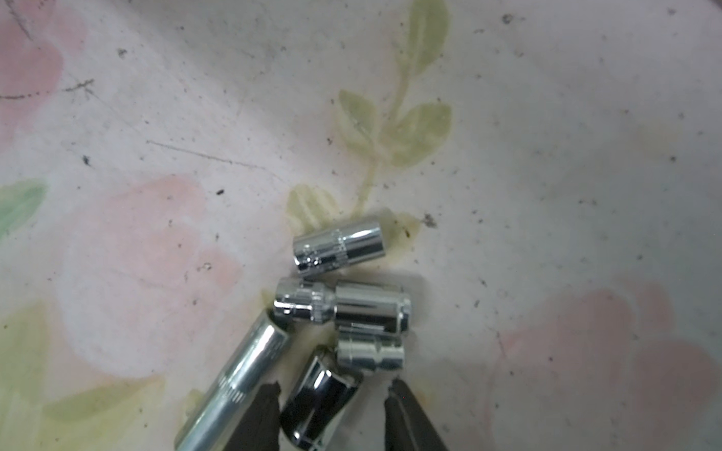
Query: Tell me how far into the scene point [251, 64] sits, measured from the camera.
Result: 10.7 cm
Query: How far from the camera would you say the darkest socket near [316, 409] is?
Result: 9.5 cm
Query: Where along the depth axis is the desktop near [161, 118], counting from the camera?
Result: 10.7 cm
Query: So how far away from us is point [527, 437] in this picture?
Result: 10.9 cm
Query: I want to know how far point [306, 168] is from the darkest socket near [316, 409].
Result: 6.5 cm
